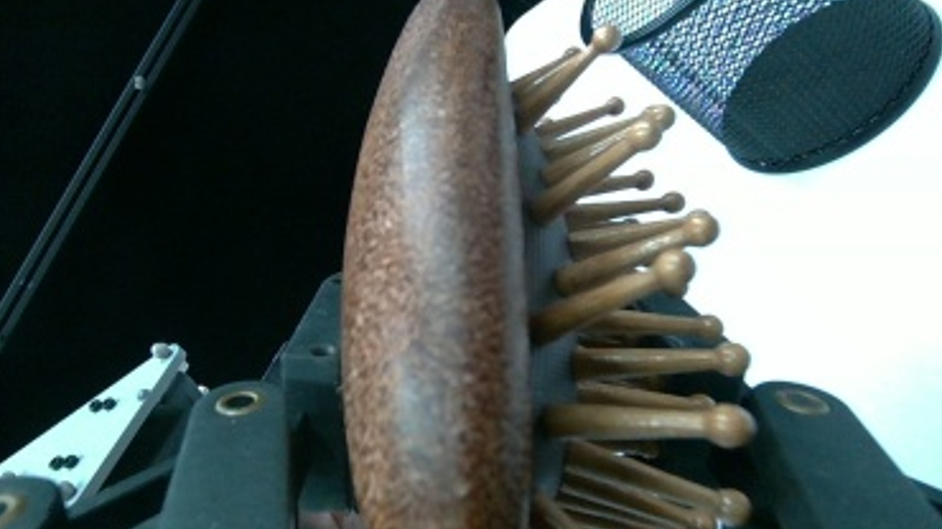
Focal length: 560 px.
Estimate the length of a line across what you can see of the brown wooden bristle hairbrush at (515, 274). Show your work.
Real size ≈ 4.0 cm
Edges: (343, 276), (692, 272)
Size in pixels = √((692 − 343)² + (276 − 272)²) = 349 px
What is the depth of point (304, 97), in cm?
131.6
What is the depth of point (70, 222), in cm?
103.8
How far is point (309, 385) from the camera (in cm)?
7.5
